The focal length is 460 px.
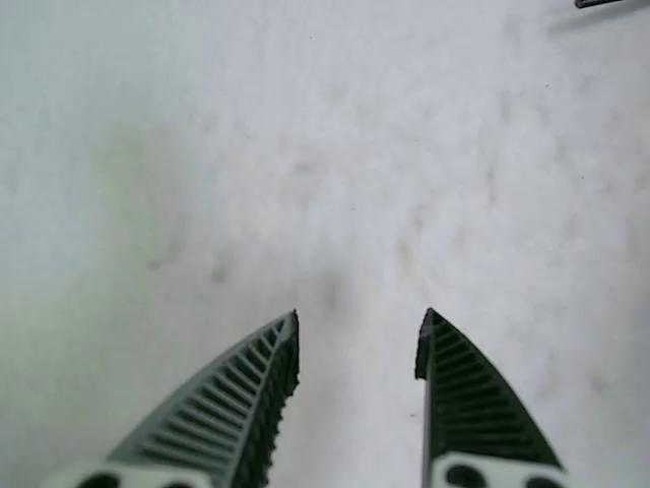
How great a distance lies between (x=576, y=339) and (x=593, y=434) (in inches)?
1.08

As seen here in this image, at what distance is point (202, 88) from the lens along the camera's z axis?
165 mm

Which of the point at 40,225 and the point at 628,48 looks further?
the point at 40,225

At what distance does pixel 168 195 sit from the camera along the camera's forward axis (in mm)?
163

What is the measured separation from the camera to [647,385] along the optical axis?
134 millimetres

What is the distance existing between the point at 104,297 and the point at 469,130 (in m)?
0.136

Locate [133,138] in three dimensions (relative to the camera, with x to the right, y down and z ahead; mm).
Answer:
(-65, -36, 167)

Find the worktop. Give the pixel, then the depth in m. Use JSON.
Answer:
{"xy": [306, 153], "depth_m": 0.156}

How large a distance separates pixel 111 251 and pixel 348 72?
0.339 ft

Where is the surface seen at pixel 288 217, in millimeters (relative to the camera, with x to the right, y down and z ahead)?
(-9, -7, 154)

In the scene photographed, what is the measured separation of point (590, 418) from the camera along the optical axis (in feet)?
0.441

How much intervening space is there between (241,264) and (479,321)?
3.07 inches

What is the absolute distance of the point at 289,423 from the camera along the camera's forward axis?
145 millimetres

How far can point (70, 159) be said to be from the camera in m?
0.170

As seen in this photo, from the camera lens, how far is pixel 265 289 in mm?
152

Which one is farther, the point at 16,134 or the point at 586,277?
the point at 16,134

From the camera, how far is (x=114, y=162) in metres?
0.167
